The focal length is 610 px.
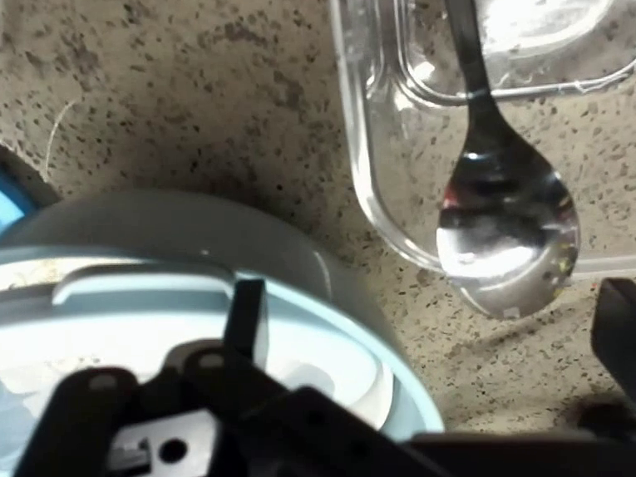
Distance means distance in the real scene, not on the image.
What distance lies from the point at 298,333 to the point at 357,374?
3.8cm

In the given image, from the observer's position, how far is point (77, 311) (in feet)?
0.507

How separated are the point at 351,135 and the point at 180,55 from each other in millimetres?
73

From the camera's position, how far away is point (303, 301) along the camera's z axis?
17.3cm

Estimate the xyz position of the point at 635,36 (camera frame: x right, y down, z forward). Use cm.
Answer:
(11.4, -7.3, 22.0)

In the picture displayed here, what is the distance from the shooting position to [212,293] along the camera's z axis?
0.165 meters

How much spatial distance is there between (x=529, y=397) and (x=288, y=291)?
0.765 feet

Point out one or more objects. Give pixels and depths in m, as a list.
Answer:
- light-blue bowl [201,223]: 0.196 m

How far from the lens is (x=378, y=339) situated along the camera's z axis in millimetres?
183

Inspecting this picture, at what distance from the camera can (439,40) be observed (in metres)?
0.223

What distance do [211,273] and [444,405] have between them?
0.775 ft

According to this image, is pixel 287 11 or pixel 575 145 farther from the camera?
pixel 575 145

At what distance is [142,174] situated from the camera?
264 millimetres

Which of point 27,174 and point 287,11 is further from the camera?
point 27,174

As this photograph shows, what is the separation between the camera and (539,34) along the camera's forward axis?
0.722ft

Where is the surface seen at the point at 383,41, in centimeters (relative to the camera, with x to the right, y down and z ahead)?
(2.4, -7.2, 22.4)

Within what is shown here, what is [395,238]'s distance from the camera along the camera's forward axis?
28.0 centimetres
